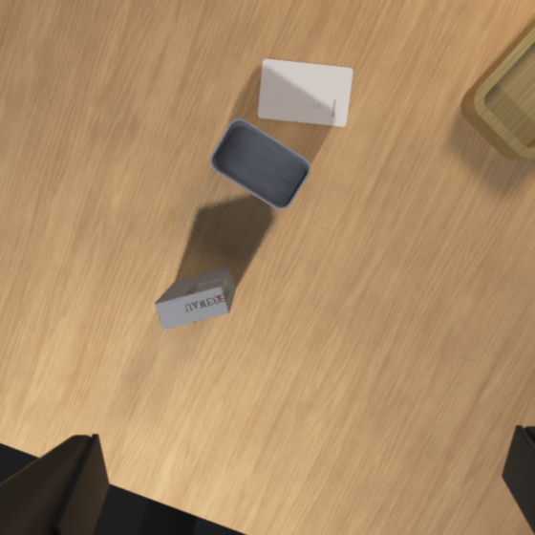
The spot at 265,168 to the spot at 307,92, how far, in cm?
8.2cm

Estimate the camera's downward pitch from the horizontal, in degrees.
79 deg

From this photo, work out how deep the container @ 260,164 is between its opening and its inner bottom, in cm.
4.5cm

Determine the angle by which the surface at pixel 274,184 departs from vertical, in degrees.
90 deg

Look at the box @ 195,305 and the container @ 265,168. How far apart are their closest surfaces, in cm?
7.7cm

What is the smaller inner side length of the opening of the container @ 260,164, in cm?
4.8cm

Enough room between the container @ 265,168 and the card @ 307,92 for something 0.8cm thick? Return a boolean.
True

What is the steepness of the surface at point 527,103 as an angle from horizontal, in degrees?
0 deg

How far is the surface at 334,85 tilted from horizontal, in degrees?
0 deg

